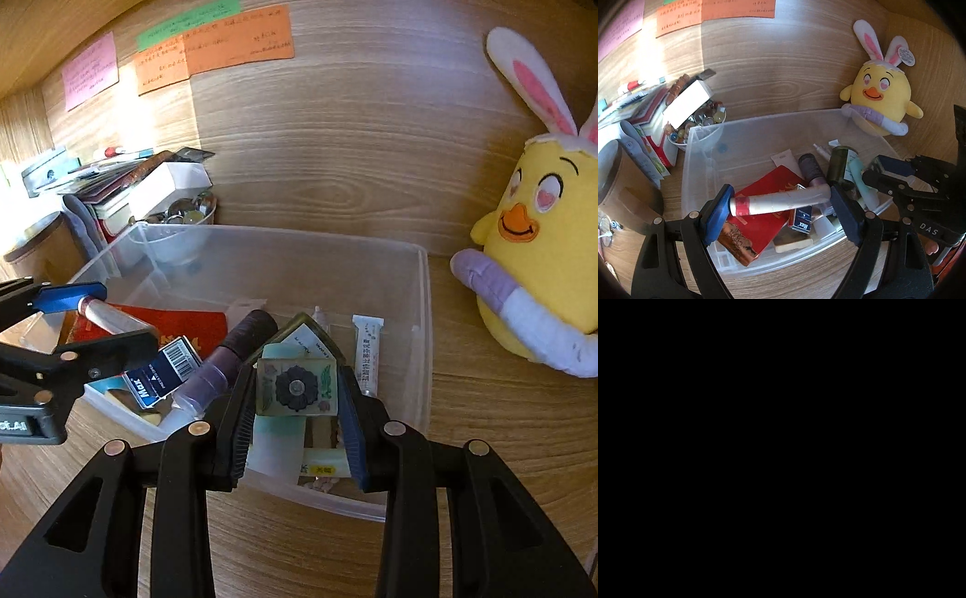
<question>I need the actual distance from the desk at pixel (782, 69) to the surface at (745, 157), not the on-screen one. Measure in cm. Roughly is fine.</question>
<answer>18 centimeters</answer>
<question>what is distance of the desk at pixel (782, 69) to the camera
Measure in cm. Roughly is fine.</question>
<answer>25 centimeters</answer>
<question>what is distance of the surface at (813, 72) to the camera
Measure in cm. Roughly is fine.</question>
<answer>27 centimeters</answer>
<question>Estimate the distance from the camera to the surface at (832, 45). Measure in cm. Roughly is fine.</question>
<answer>23 centimeters</answer>
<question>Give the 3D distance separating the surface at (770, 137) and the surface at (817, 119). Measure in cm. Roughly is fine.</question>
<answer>8 centimeters</answer>
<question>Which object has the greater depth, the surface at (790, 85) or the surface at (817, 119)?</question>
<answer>The surface at (790, 85)</answer>
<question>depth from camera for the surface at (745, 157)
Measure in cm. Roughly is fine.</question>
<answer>22 centimeters</answer>
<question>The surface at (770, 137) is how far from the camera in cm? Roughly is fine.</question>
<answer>20 centimeters</answer>
